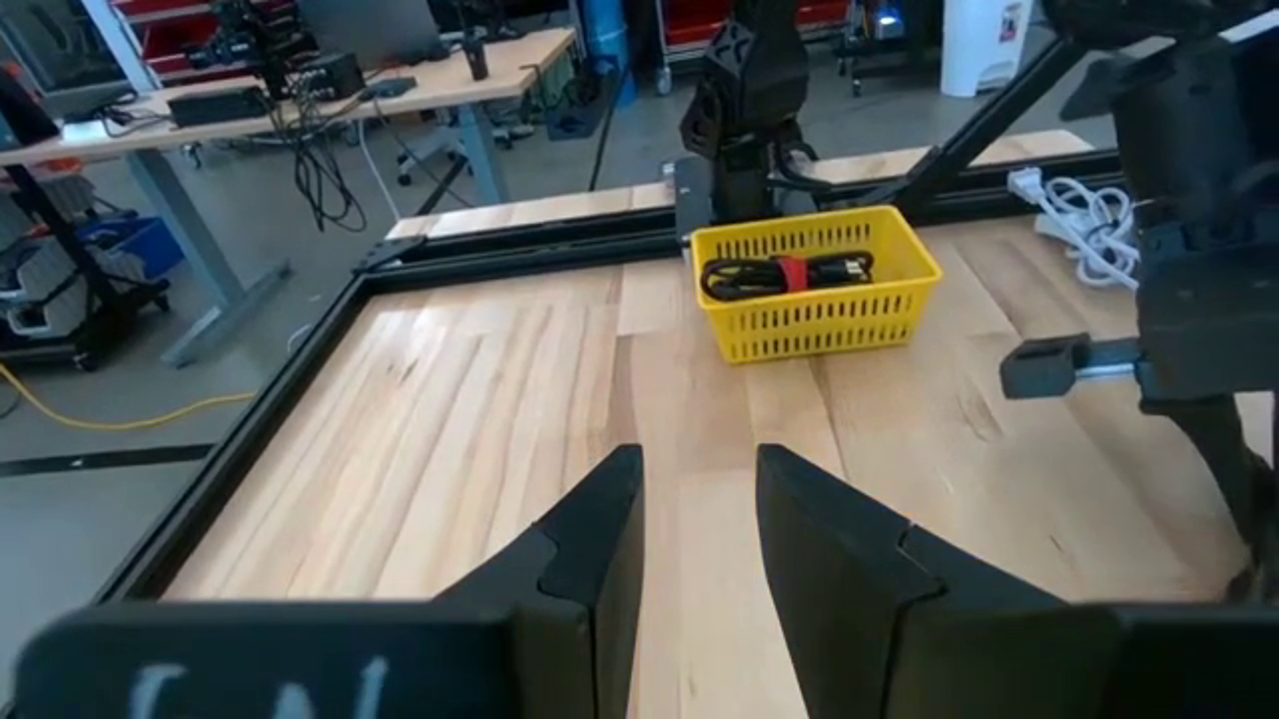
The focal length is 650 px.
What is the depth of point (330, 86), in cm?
179.8
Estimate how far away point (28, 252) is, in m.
2.32
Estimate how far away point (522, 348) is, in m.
0.51
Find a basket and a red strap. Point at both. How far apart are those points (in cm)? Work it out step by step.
Basket: at (842, 318), depth ≈ 41.9 cm
Red strap: at (792, 266), depth ≈ 43.3 cm
Gap across the image ≈ 4.6 cm
Depth gap = 43.3 − 41.9 = 1.4 cm
Distance = √(gap across the image² + depth gap²) = √(4.6² + 1.4²) = 4.8 cm
